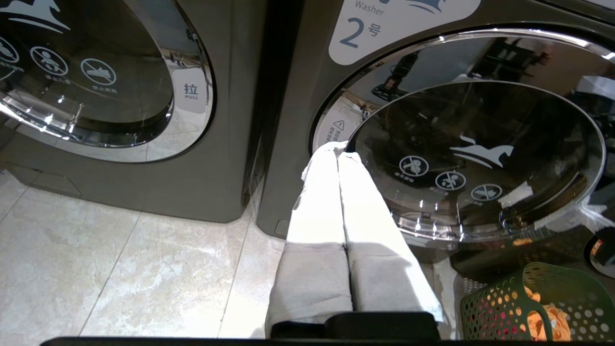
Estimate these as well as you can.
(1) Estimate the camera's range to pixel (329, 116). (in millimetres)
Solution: Approx. 567mm.
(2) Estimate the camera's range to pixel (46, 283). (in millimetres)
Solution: Approx. 867mm.
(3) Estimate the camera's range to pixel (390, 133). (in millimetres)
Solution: Approx. 589mm.
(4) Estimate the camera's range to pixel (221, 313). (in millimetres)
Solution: Approx. 908mm.
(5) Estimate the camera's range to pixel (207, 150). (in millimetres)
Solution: Approx. 722mm.
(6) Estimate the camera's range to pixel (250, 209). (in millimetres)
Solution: Approx. 1102mm.
